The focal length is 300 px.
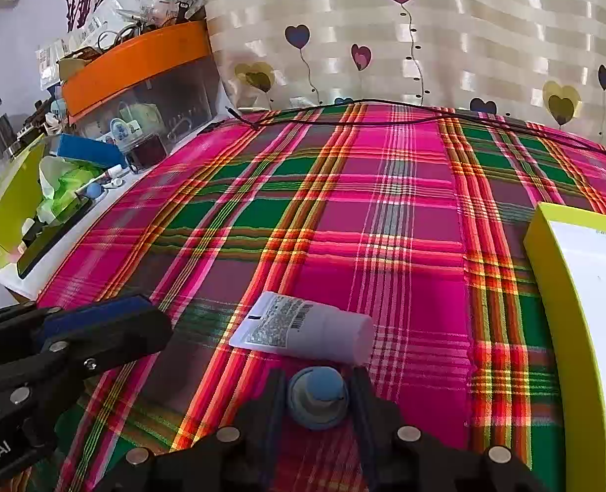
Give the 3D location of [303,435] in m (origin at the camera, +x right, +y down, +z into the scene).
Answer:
(0.000, 0.078, 0.107)

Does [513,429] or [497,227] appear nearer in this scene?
[513,429]

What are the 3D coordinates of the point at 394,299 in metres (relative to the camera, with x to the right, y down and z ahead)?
(0.048, 0.027, 0.152)

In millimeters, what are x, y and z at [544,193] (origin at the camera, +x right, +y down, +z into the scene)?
(210, -57, 204)

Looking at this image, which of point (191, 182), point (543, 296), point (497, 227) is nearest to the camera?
point (543, 296)

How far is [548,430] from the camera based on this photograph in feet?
0.26

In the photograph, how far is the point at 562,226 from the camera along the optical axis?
0.14 meters

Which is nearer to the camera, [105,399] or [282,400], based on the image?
[282,400]

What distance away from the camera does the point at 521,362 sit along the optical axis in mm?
108

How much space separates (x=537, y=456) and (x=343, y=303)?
0.411ft

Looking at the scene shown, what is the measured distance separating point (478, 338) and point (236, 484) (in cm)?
12.5

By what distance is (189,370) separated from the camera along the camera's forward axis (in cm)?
14.3

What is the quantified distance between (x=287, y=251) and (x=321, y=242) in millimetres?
23

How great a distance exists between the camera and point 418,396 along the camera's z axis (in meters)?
0.11

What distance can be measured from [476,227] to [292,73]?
43.1cm

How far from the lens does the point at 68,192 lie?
403 mm

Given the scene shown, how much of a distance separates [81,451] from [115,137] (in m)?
0.54

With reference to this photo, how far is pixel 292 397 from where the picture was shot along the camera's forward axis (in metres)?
0.10

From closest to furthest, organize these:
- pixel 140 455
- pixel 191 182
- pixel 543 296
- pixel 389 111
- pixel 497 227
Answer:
pixel 140 455 < pixel 543 296 < pixel 497 227 < pixel 191 182 < pixel 389 111

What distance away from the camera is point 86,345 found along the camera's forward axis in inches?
3.24

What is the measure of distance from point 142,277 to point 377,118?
1.112ft

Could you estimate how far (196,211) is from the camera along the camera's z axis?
26.8 centimetres

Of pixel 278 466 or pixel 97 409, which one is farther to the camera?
pixel 97 409
